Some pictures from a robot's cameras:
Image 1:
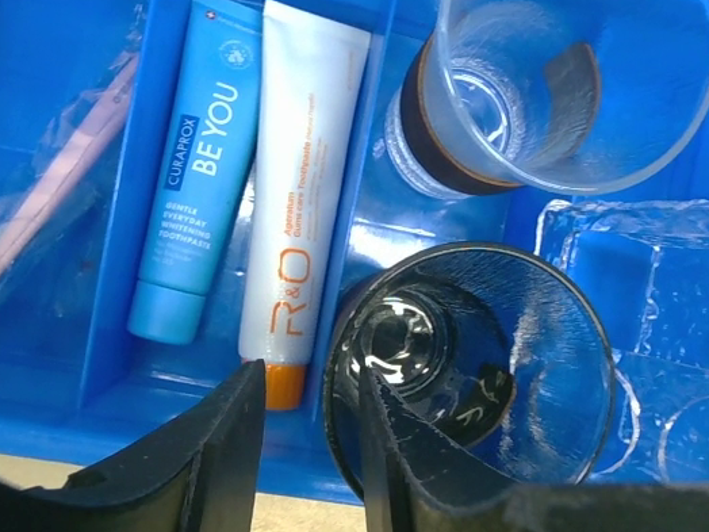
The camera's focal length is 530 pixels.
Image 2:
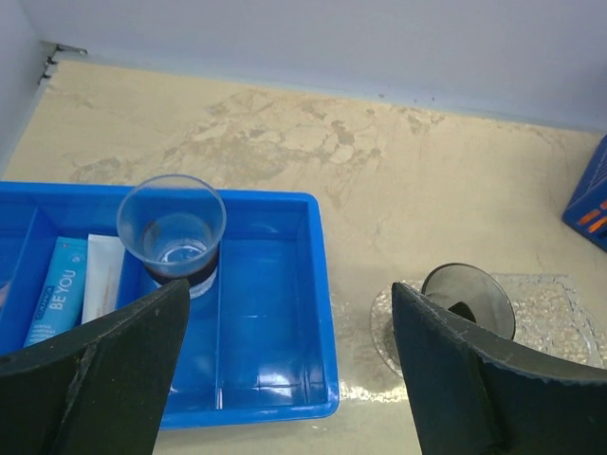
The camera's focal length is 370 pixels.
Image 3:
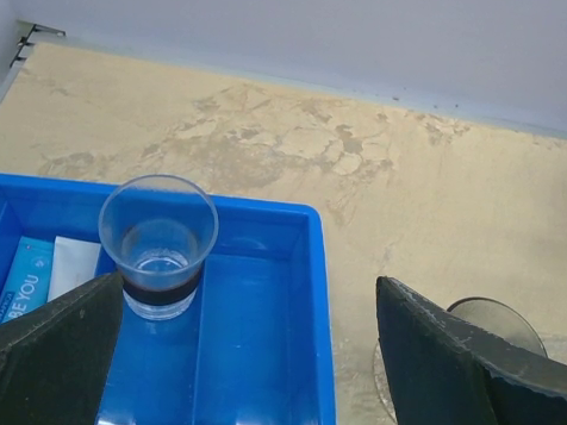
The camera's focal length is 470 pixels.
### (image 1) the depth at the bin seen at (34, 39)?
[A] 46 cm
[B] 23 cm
B

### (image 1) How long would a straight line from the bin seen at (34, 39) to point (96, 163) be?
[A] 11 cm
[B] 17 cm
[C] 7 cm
C

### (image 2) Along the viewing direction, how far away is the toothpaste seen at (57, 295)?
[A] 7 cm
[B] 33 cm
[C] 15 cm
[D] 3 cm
B

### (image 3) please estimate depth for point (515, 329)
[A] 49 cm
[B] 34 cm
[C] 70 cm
B

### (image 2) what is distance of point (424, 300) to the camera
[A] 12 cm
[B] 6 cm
A

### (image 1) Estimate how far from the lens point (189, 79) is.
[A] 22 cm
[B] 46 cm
A

